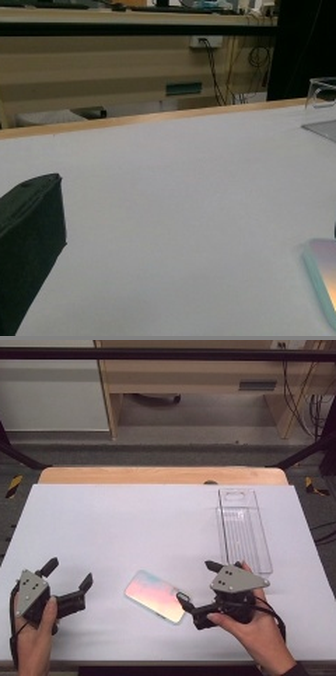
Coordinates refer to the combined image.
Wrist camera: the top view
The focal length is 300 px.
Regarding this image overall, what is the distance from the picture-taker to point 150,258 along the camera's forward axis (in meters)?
0.215

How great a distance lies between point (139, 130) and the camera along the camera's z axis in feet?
1.415

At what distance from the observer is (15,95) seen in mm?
1323

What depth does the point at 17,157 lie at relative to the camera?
0.345 meters

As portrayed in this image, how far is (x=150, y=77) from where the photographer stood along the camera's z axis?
5.021 feet

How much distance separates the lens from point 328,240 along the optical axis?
240mm

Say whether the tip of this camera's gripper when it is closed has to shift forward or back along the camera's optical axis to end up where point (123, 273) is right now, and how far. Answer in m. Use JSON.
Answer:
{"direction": "forward", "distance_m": 0.089}

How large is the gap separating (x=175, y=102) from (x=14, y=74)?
79.7 centimetres

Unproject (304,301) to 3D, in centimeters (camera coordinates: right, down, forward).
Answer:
(8.5, 8.3, 18.8)

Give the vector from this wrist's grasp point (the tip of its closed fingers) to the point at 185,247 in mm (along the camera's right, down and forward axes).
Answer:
(3, 53, 115)

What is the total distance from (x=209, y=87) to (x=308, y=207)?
1495mm

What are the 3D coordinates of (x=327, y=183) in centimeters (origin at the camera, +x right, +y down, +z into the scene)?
(16.8, 1.7, 32.1)

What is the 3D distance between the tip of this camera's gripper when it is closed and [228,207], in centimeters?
17.1

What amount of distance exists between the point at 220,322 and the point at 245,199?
0.445ft

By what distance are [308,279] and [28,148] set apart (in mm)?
325

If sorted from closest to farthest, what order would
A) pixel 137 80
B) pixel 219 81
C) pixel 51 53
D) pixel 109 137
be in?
pixel 109 137 < pixel 51 53 < pixel 137 80 < pixel 219 81

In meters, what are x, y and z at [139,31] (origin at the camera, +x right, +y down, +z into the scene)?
(-0.105, -0.498, 1.099)

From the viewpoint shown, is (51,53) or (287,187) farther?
(51,53)

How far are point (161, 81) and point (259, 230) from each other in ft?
4.637

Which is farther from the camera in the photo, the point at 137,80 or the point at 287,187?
the point at 137,80

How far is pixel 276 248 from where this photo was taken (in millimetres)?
229

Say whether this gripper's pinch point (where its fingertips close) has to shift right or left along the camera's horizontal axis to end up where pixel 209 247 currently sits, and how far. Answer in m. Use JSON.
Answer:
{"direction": "right", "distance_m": 0.021}

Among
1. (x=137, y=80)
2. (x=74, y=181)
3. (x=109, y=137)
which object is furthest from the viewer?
(x=137, y=80)

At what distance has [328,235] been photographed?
245mm

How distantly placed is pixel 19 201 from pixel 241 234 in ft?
0.648

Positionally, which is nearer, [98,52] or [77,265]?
[77,265]

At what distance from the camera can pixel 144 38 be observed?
4.679 ft
